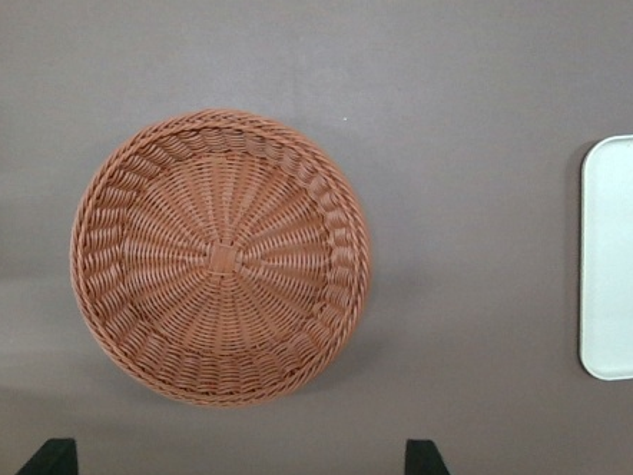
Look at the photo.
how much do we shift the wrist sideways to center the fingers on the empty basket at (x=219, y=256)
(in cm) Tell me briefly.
Estimate: 5.6 centimetres left.
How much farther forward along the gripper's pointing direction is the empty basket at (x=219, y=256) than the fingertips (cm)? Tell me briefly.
Around 42.7 centimetres forward.
